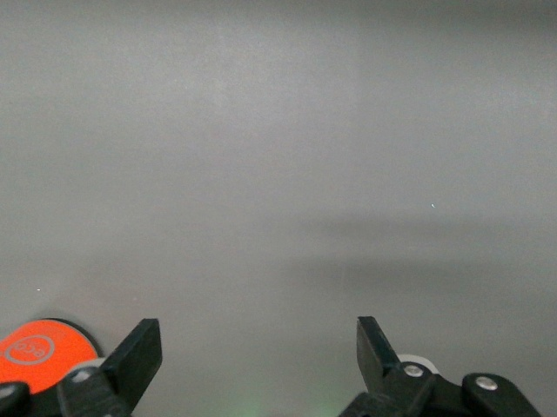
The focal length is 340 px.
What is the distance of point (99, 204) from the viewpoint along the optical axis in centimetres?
58.3

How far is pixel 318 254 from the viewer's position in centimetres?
57.9

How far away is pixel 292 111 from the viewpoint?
52.9cm

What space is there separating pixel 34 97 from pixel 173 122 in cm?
23.4

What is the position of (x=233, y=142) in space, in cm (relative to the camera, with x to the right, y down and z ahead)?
(-7.7, -11.4, 54.5)

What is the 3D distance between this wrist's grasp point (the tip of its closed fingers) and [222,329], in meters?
0.494

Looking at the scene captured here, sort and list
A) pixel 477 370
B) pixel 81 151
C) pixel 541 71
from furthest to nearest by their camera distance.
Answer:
pixel 477 370
pixel 81 151
pixel 541 71

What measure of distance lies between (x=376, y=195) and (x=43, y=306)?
648 millimetres

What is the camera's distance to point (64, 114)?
21.69 inches

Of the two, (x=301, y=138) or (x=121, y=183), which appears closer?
(x=301, y=138)

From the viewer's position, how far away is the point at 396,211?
0.555 m

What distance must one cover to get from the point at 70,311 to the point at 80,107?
37.8cm

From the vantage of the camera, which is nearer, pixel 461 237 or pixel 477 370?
pixel 461 237

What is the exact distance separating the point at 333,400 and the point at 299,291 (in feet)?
0.771

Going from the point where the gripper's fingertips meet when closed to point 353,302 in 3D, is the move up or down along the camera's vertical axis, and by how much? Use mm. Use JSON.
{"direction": "down", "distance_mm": 98}

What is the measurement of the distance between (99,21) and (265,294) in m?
0.515

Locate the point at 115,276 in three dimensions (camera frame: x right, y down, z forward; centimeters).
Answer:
(-30.3, 11.8, 61.3)

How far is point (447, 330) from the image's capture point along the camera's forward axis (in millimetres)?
597

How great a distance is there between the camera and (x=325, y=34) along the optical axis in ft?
1.644

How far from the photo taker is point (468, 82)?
1.655 ft

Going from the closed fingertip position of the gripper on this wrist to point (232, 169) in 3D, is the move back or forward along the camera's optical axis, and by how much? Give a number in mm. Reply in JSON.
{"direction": "forward", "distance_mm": 391}

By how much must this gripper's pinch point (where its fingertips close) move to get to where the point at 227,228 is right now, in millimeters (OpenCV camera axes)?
(-82, -34, 415)

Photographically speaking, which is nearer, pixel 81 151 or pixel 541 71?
pixel 541 71

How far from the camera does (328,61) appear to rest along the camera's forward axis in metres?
0.509

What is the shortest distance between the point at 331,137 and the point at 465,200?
0.791 feet

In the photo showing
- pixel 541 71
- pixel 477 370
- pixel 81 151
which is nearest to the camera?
pixel 541 71

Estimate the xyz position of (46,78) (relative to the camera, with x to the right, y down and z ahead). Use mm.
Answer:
(-379, -216, 540)
